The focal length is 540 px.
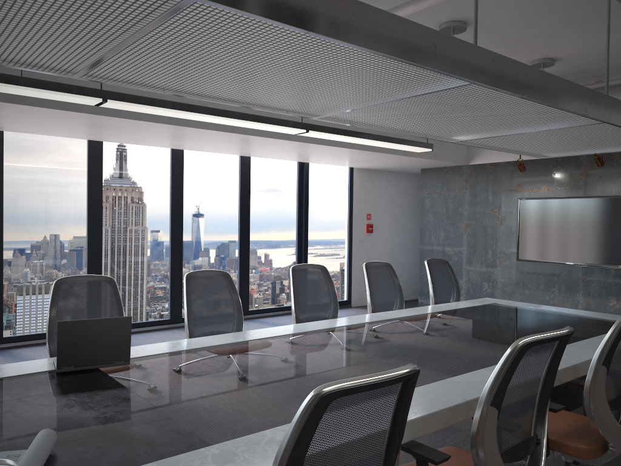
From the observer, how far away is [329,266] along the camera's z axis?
9.57 meters

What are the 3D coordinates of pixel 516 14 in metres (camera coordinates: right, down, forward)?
(1.76, -1.87, 4.60)

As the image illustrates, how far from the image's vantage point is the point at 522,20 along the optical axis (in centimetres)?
473

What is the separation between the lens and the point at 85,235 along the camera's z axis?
696 centimetres

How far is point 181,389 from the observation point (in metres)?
2.56

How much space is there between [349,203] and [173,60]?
7.39 metres

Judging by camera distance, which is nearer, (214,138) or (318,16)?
(318,16)

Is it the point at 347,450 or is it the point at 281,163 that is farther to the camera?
the point at 281,163

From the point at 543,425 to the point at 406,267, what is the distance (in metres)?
8.66

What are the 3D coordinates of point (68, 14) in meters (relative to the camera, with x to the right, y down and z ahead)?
(-0.91, -0.82, 2.02)

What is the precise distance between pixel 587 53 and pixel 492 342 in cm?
366

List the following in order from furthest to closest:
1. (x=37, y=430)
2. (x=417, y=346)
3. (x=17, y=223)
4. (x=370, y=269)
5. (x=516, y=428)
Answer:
(x=17, y=223) > (x=370, y=269) > (x=417, y=346) > (x=516, y=428) > (x=37, y=430)

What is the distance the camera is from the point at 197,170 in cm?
795

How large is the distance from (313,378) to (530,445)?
1.06m

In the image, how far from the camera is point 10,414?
7.21 ft

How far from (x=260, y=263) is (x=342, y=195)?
208cm

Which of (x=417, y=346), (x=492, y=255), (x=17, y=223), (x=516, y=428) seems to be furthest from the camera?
(x=492, y=255)

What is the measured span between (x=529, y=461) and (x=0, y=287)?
6.17 metres

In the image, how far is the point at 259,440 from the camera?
1963mm

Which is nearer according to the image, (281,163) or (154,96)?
(154,96)

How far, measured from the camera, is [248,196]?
8.51 m

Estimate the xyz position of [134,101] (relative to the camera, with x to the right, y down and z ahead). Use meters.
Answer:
(-1.40, -1.04, 4.28)

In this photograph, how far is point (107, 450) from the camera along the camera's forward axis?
1872mm
